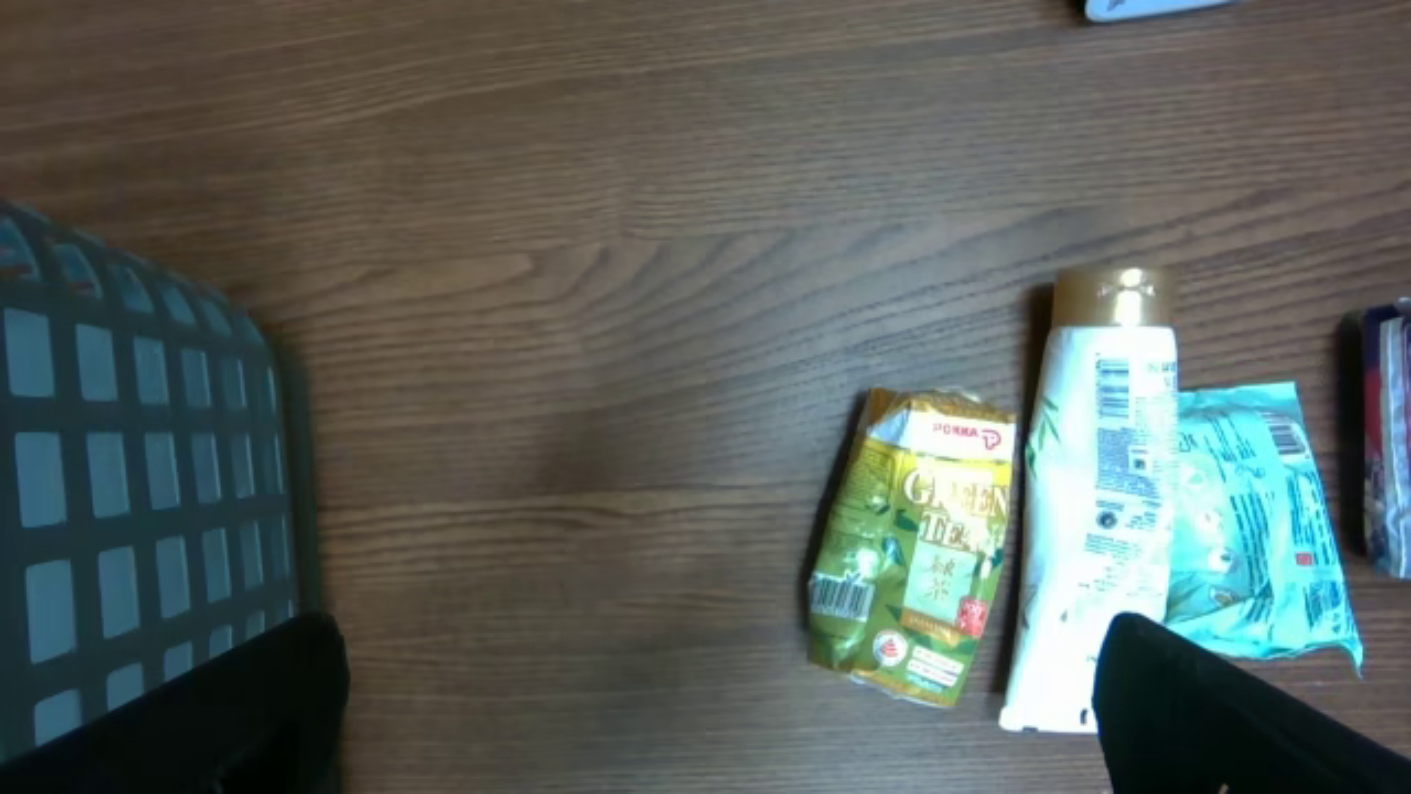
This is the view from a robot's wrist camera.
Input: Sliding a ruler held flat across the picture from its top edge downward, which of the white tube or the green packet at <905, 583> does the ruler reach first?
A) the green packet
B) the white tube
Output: B
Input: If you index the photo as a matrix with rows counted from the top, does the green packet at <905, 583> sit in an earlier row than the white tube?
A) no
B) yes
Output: A
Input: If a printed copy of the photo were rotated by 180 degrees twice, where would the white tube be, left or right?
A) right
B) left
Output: A
